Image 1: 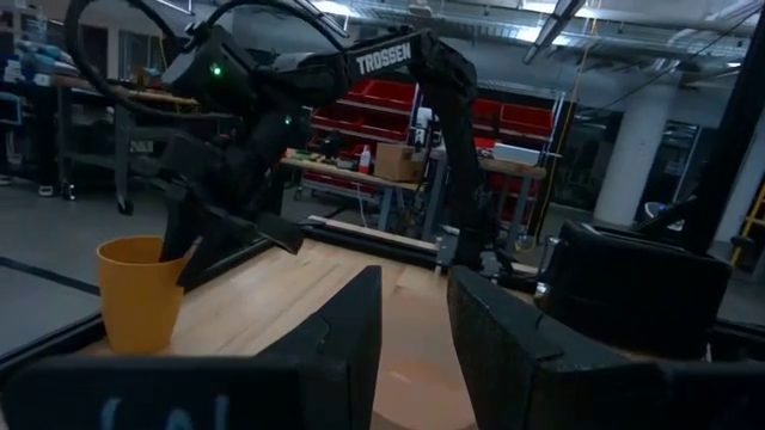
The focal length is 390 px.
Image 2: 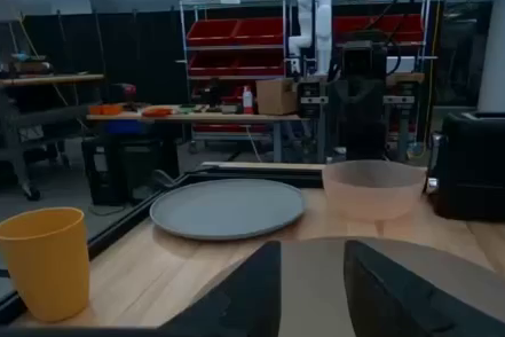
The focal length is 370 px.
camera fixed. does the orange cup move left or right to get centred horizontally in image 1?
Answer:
right
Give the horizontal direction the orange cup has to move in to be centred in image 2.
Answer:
right
